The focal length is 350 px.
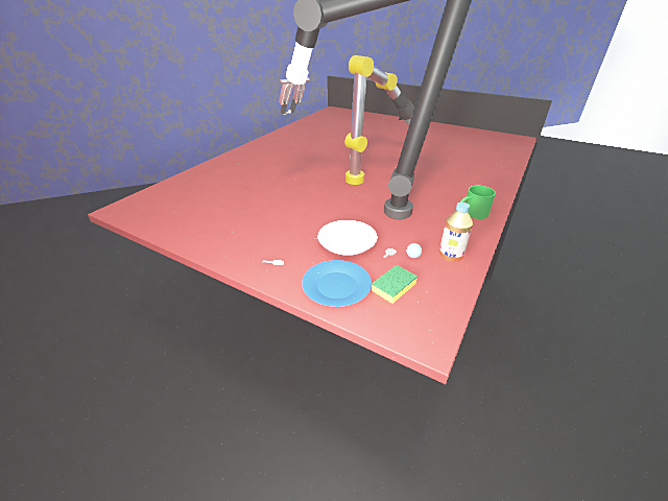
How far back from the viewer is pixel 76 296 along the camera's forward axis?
85.11 inches

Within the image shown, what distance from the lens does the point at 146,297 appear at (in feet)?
7.058

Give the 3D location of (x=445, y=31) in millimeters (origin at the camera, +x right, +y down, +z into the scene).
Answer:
(258, -507, 815)

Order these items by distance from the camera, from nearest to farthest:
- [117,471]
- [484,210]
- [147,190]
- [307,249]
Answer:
1. [307,249]
2. [484,210]
3. [147,190]
4. [117,471]

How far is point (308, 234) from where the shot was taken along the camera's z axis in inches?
41.49

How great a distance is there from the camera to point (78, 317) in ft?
6.639

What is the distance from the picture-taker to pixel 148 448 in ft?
4.739

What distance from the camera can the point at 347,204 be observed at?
1.201 metres

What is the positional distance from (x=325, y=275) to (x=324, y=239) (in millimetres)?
141

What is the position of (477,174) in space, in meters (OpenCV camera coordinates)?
(0.565, -0.298, 1.384)

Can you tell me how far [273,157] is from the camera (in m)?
1.542

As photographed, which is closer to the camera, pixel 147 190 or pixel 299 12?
pixel 299 12

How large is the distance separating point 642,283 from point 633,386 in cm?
90.8

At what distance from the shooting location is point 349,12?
82.6 cm

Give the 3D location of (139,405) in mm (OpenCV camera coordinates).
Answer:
(-882, 702, 1594)

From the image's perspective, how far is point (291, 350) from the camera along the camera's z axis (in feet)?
6.017

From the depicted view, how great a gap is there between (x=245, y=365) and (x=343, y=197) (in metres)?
1.039

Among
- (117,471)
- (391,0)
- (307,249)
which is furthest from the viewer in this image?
(117,471)

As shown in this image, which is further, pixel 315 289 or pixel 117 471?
pixel 117 471

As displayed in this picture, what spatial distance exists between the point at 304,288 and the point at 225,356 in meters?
1.170

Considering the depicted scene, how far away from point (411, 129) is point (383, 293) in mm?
466

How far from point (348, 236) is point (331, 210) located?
0.550 ft
